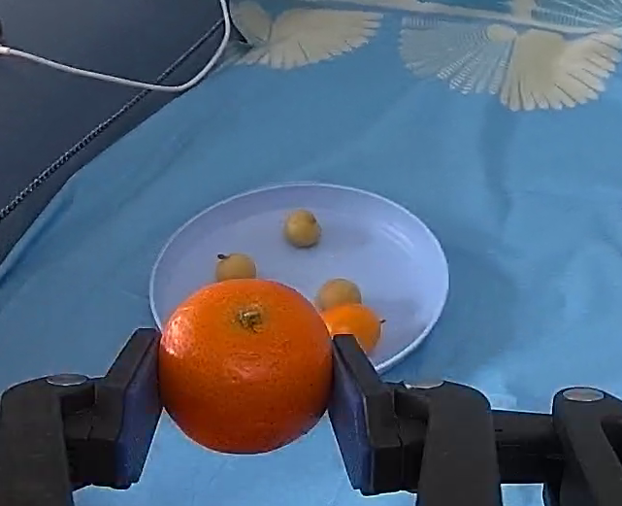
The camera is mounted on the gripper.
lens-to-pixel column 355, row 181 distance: 58.1 centimetres
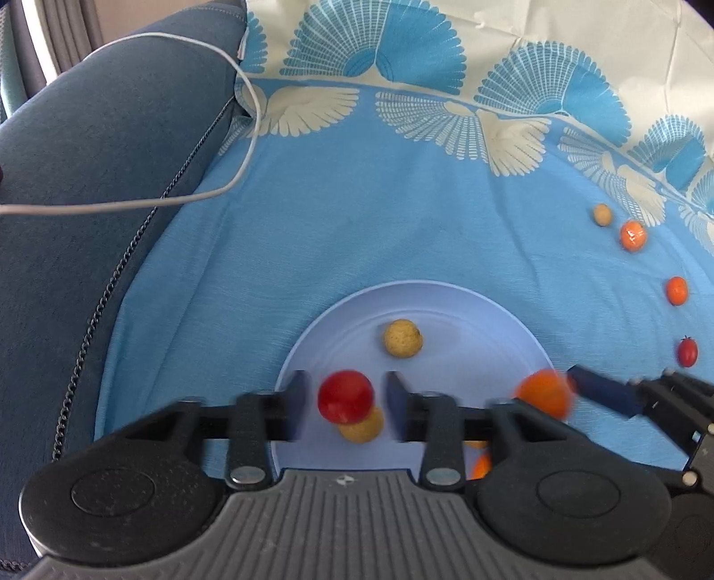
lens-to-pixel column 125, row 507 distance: 4.3 centimetres
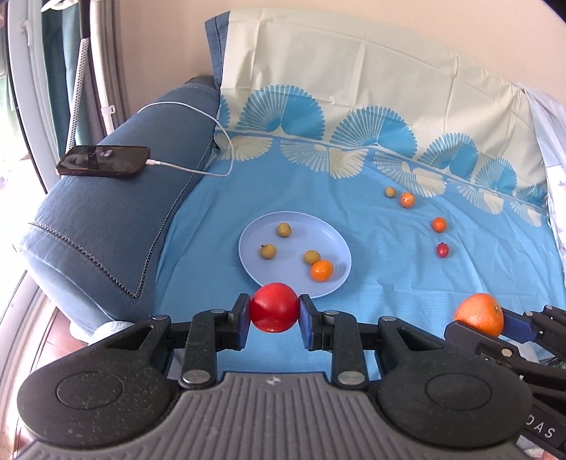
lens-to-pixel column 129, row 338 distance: 7.6 centimetres
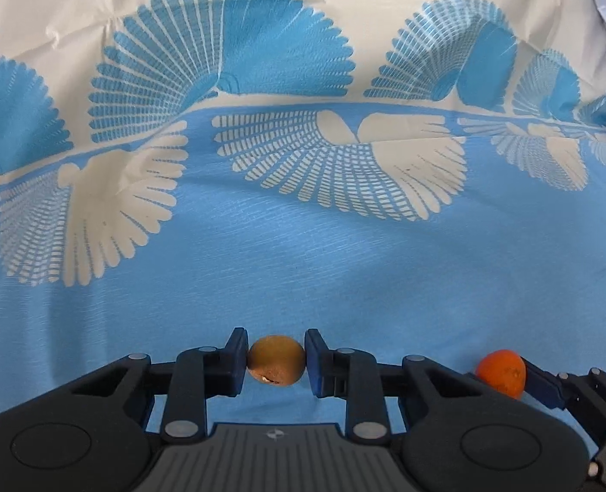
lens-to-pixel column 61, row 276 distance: 19.4 centimetres
